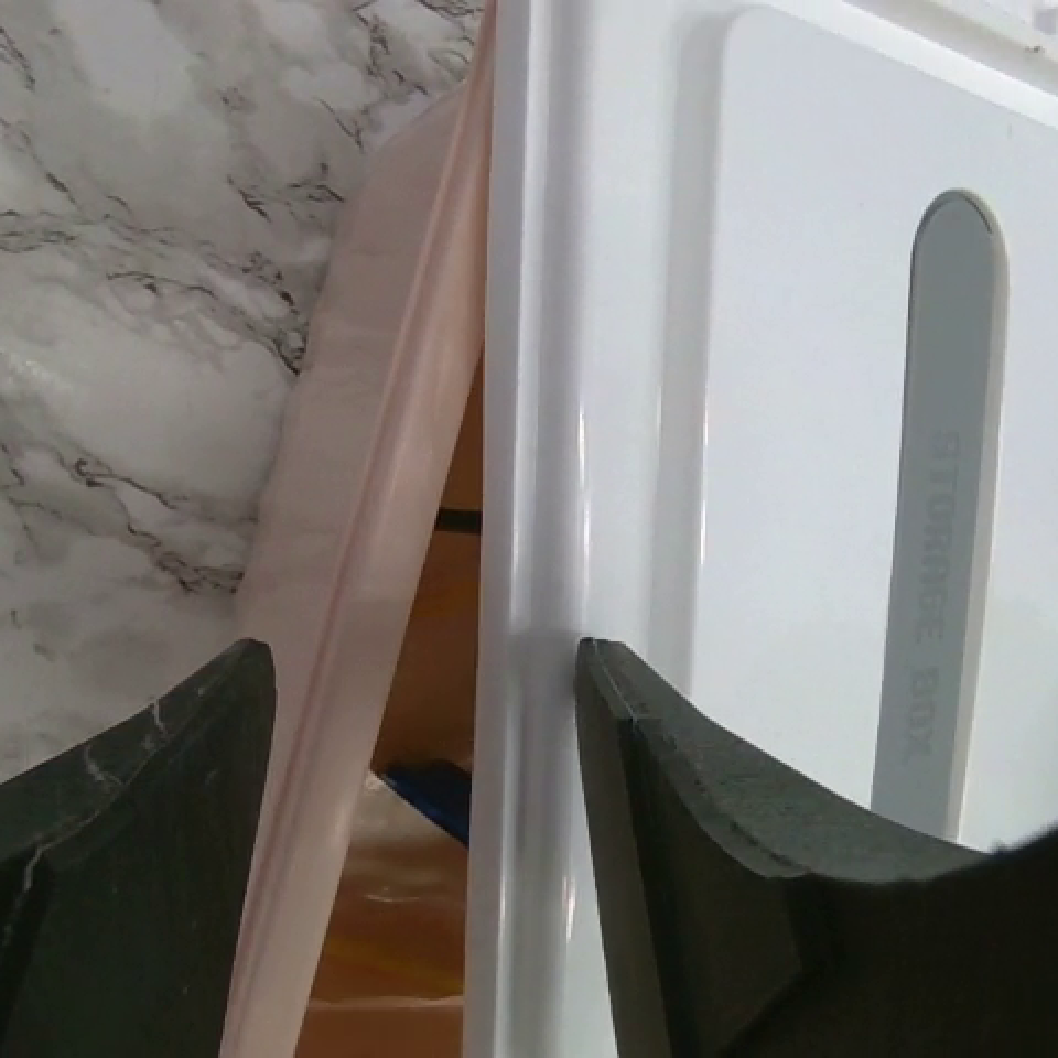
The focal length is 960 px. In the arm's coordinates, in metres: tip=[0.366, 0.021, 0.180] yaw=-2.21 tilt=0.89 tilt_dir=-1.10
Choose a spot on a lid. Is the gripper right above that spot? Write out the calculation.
Lid: pixel (840, 199)
Where the gripper would land: (387, 643)
Gap right in the picture ≈ 0.080 m
Gap up in the picture ≈ 0.078 m
Picture right, in the arm's axes = (cos(yaw), sin(yaw)) = (cos(-2.21), sin(-2.21)) = (-0.597, -0.803)
Picture up, in the arm's axes = (-sin(yaw), cos(yaw)) = (0.803, -0.597)
Move = gap right × picture right + gap up × picture up = 0.080 × (-0.597, -0.803) + 0.078 × (0.803, -0.597) = (0.015, -0.111) m
Goal = tip + move = (0.366, 0.021) + (0.015, -0.111) = (0.381, -0.090) m
Distance to move = √(0.015² + (-0.111)²) = 0.112 m
Lined up (within 0.02 m)? 0.112 ≥ 0.02, so no
